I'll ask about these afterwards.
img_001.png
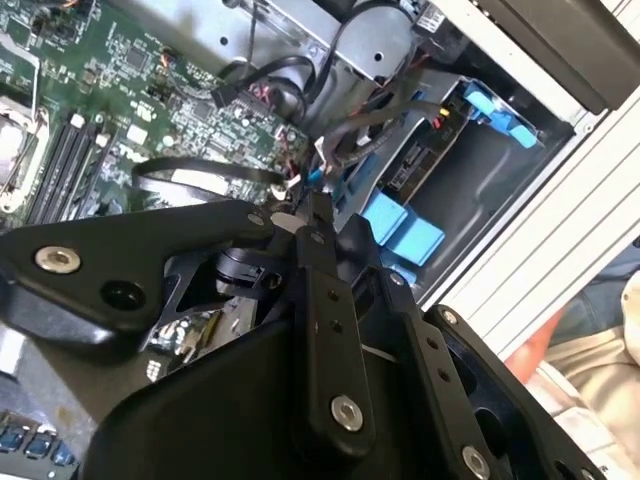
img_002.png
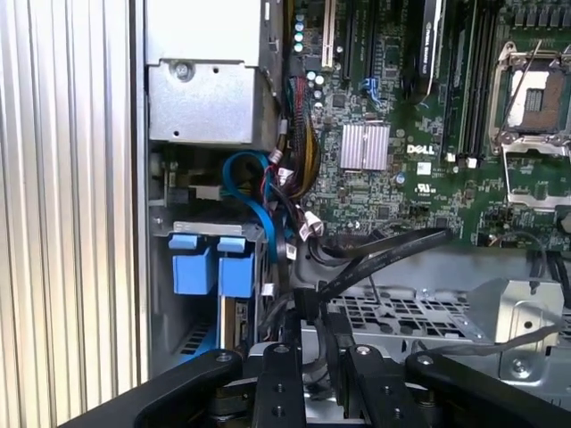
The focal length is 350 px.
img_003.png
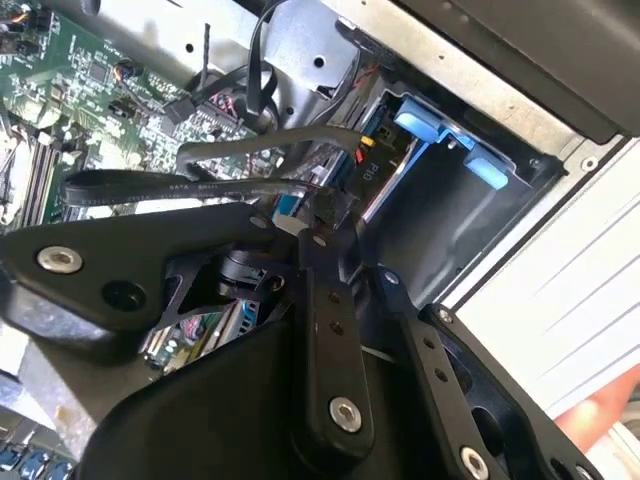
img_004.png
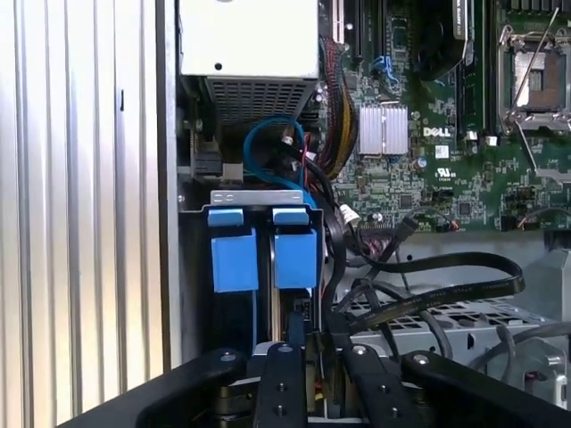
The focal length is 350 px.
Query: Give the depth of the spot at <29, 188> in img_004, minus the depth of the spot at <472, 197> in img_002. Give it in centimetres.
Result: -5cm
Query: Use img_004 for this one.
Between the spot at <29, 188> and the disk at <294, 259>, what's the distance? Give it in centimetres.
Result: 26cm
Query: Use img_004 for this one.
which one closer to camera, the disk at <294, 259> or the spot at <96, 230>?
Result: the disk at <294, 259>
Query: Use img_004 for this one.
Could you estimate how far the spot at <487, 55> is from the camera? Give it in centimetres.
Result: 32cm
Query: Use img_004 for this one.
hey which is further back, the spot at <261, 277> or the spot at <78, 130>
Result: the spot at <78, 130>
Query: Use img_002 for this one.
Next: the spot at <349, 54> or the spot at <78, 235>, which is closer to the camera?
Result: the spot at <349, 54>
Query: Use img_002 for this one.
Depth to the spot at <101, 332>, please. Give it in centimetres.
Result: 41cm
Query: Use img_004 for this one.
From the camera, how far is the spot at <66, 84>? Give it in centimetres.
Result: 30cm
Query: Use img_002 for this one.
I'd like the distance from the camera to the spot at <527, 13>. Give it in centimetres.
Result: 31cm
